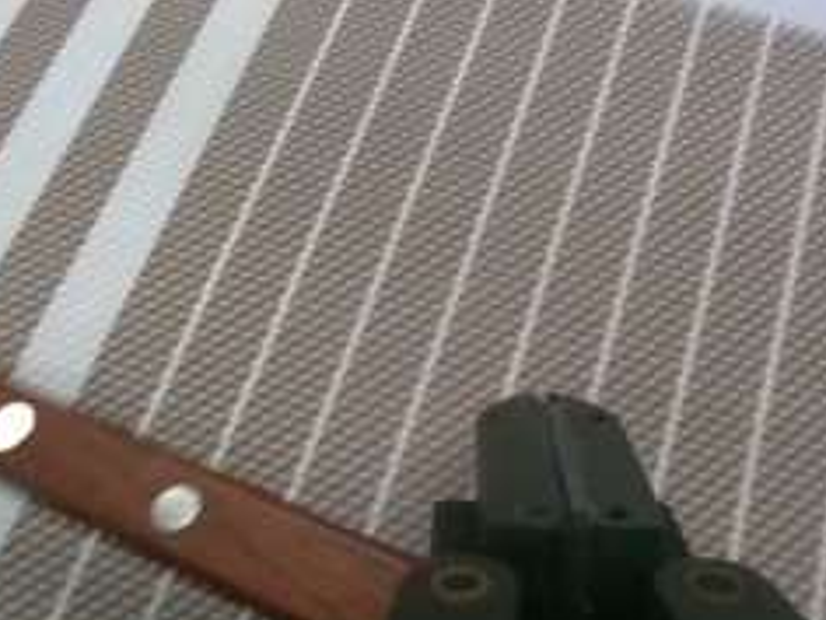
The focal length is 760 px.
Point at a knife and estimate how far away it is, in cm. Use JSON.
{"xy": [285, 562], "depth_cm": 10.0}
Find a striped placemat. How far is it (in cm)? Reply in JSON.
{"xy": [295, 222], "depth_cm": 12.7}
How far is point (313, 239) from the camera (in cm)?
12.6
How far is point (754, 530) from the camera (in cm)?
11.2
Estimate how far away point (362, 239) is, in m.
0.126
